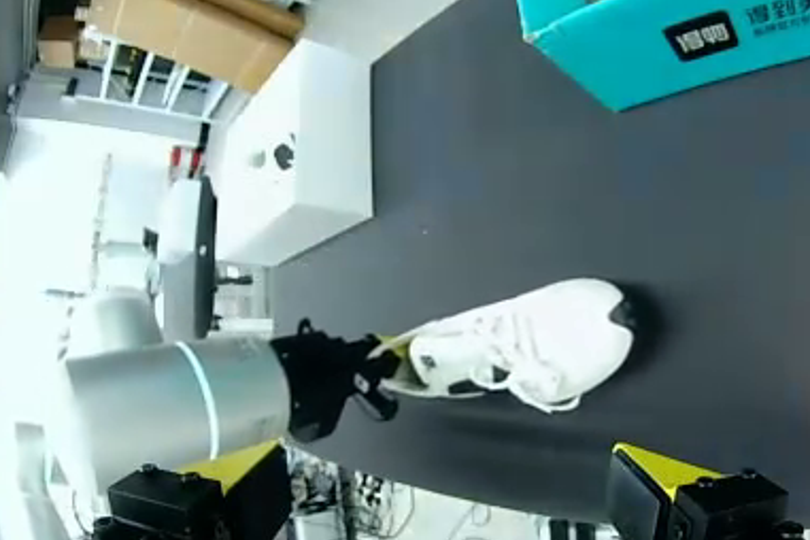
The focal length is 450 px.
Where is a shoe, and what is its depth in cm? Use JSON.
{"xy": [545, 345], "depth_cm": 37.9}
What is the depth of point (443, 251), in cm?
57.7
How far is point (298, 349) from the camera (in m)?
0.379
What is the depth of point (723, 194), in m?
0.338
